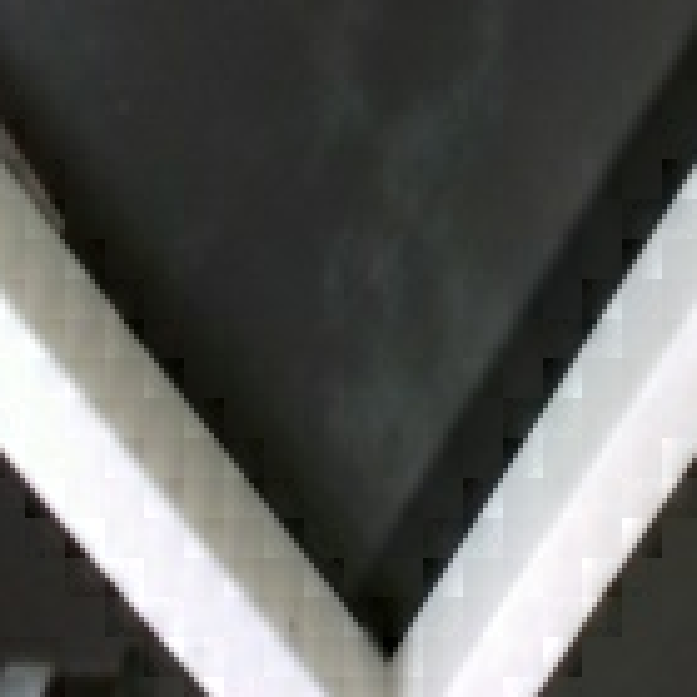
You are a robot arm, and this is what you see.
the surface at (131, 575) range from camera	21.3 cm
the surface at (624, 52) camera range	20.5 cm
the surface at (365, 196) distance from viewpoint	21.5 cm
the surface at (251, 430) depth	23.1 cm
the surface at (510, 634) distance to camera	21.6 cm
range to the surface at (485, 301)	22.1 cm
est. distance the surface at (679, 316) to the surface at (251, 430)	11.9 cm
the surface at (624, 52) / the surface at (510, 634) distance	9.5 cm
